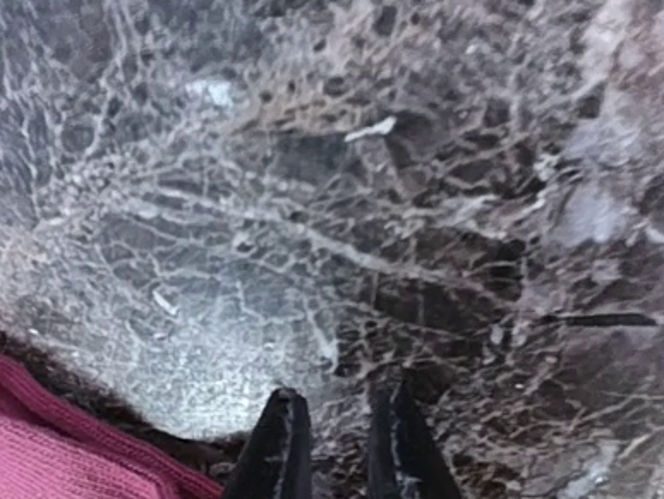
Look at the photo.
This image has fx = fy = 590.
Question: Has pixel <316, 297> got more than 20 cm of space between it and the camera?
Answer: No

Question: Measure pixel <199, 288> to pixel <599, 424>, straight line. (Unit: centimetres)
Answer: 7.8 cm

Question: how far is pixel <436, 297> from pixel <57, 222> in real life
(Unit: centimetres)
Answer: 7.5 cm

Question: More than 20 cm between the camera and pixel <57, 222>?
Answer: No

